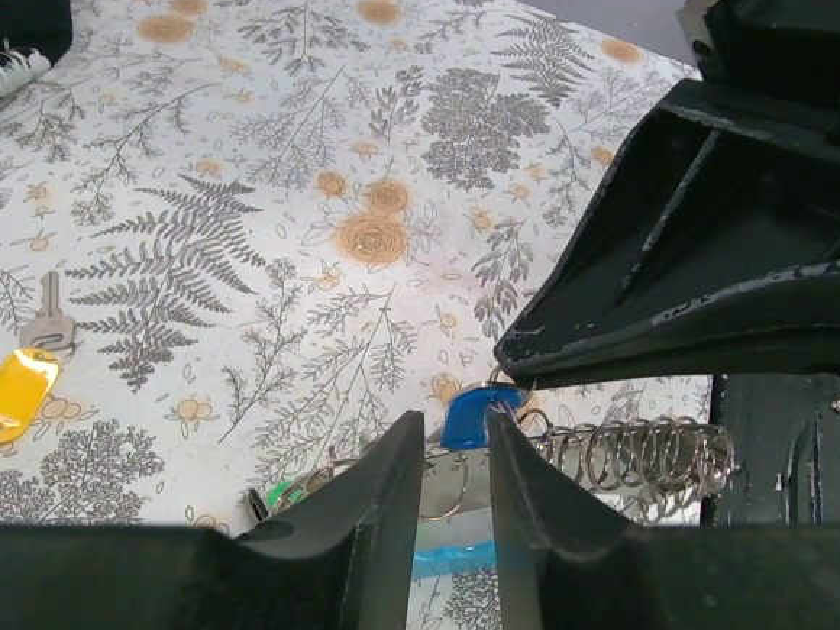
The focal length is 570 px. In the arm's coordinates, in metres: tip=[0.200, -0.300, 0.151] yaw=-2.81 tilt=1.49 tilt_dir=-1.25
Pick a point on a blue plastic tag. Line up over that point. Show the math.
Blue plastic tag: pixel (465, 419)
Spot straight below the gripper: (436, 464)
Gap right in the image ≈ 0.009 m
Gap up in the image ≈ 0.013 m
Image right, in the arm's axes = (cos(yaw), sin(yaw)) = (cos(-2.81), sin(-2.81)) = (-0.946, -0.326)
Image up, in the arm's axes = (-sin(yaw), cos(yaw)) = (0.326, -0.946)
Move = gap right × image right + gap up × image up = 0.009 × (-0.946, -0.326) + 0.013 × (0.326, -0.946) = (-0.004, -0.015) m
New position = tip + move = (0.200, -0.300) + (-0.004, -0.015) = (0.196, -0.315) m
Distance to move = √((-0.004)² + (-0.015)²) = 0.016 m
Lined up before moving (within 0.02 m)? 0.016 < 0.02, so yes
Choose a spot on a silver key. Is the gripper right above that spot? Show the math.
Silver key: pixel (49, 332)
Spot straight below the gripper: (436, 464)
Gap right in the image ≈ -0.187 m
Gap up in the image ≈ 0.101 m
Image right, in the arm's axes = (cos(yaw), sin(yaw)) = (cos(-2.81), sin(-2.81)) = (-0.946, -0.326)
Image up, in the arm's axes = (-sin(yaw), cos(yaw)) = (0.326, -0.946)
Move = gap right × image right + gap up × image up = -0.187 × (-0.946, -0.326) + 0.101 × (0.326, -0.946) = (0.210, -0.035) m
New position = tip + move = (0.200, -0.300) + (0.210, -0.035) = (0.410, -0.335) m
Distance to move = √(0.210² + (-0.035)²) = 0.213 m
Lined up (within 0.02 m)? 0.213 ≥ 0.02, so no
